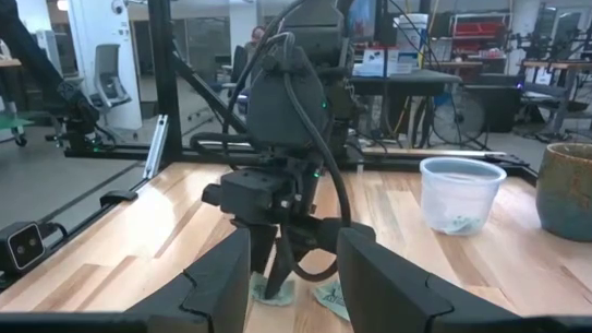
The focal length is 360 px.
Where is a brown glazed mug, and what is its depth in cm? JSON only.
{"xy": [572, 175], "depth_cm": 44.0}
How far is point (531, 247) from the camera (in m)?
0.460
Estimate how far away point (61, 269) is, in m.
0.427
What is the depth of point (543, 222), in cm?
50.0
